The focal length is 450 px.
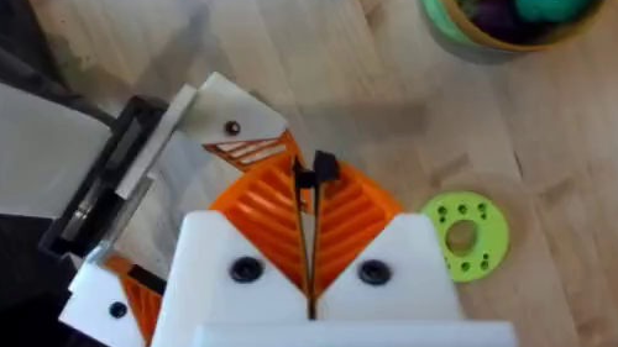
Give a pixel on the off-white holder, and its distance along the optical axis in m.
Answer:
(224,117), 0.268 m

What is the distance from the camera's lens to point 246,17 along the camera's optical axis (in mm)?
435

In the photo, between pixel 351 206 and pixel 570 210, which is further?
pixel 570 210

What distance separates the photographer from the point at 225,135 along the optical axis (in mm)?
270

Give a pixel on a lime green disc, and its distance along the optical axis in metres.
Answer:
[465, 234], 0.462 metres

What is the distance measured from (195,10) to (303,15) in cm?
10.4

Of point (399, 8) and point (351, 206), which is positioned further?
point (399, 8)

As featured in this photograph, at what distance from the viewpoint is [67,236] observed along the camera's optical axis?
0.819 feet

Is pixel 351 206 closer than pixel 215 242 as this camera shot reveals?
No

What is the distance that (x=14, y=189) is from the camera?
0.21m

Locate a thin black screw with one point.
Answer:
[320,168]

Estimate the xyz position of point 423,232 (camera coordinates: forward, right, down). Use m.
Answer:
(0.153, 0.038, 0.020)

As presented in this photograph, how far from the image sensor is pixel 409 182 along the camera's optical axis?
0.46 m

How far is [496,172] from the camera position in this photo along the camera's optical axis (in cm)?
46.6

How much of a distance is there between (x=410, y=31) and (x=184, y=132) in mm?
275

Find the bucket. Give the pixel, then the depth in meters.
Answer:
(456, 30), 0.376 meters

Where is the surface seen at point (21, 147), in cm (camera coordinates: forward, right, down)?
(20.4, -13.2, -1.2)

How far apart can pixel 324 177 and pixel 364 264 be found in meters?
0.05

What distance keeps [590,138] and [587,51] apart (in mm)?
89

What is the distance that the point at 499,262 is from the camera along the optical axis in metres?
0.48

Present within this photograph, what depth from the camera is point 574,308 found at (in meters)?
0.49
